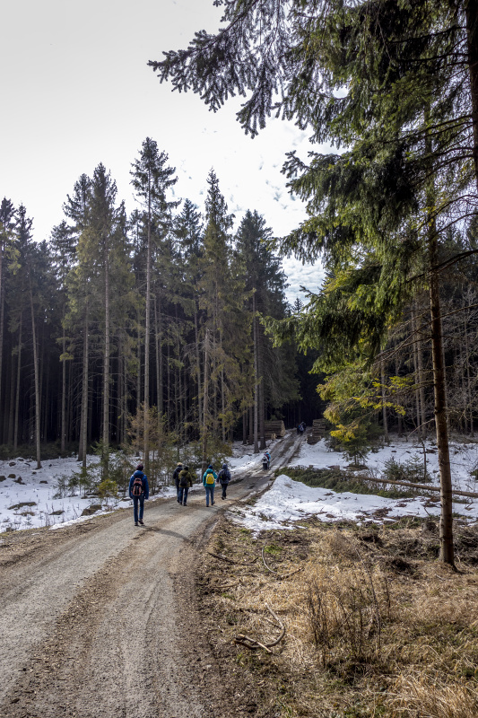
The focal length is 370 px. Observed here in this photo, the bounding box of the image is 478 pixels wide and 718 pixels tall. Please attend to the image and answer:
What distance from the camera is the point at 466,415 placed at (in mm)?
7582

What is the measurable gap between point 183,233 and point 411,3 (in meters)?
21.9

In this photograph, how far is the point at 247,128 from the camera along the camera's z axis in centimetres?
697

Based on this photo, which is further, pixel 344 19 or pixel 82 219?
pixel 82 219

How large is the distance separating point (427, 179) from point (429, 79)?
4.26 feet

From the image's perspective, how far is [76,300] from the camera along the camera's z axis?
24.7 metres

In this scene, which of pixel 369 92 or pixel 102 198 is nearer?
pixel 369 92

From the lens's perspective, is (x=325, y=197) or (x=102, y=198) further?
(x=102, y=198)

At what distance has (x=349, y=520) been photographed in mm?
12500

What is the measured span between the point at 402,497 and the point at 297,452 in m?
17.8

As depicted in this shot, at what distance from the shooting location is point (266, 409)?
56906mm

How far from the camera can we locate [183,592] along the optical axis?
20.1ft

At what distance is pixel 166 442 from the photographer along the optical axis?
67.6 ft

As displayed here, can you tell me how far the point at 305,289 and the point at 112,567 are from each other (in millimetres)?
6777

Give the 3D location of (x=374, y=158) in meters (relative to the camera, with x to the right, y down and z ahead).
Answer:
(2.14, -3.17, 5.88)

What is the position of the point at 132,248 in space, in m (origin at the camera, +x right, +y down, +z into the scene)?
(-7.88, -8.18, 27.50)

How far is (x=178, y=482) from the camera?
15203 millimetres

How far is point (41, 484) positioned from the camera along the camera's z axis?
23734mm

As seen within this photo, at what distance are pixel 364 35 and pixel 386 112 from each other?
1.05 metres

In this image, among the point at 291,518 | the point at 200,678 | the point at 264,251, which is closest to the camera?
the point at 200,678

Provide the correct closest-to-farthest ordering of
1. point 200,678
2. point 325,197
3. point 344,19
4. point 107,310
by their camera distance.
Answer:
point 200,678 < point 344,19 < point 325,197 < point 107,310

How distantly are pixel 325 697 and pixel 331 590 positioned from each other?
6.69ft

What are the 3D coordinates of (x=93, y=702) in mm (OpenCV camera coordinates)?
(-1309, 3090, 3355)
